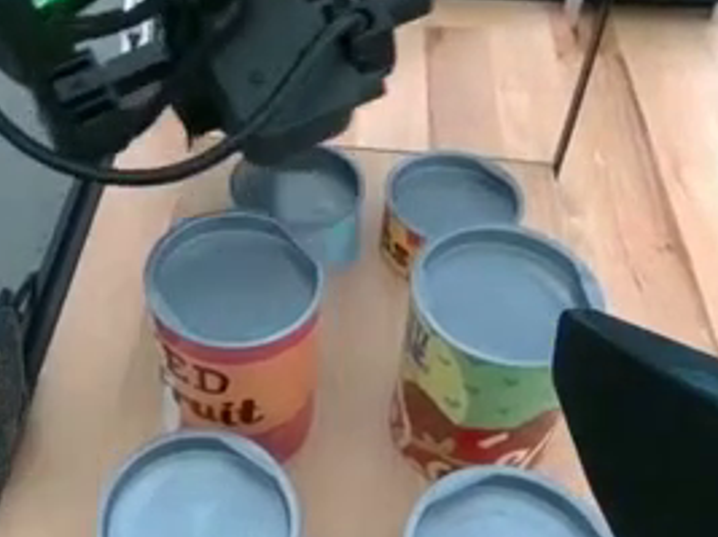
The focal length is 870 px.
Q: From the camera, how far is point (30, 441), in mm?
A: 392 mm
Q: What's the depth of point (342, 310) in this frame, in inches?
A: 17.7 in
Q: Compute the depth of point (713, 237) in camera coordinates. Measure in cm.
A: 52.7 cm
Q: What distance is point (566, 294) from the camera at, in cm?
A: 32.4 cm
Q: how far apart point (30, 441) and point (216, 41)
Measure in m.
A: 0.202 m
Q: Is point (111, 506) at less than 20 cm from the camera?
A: no
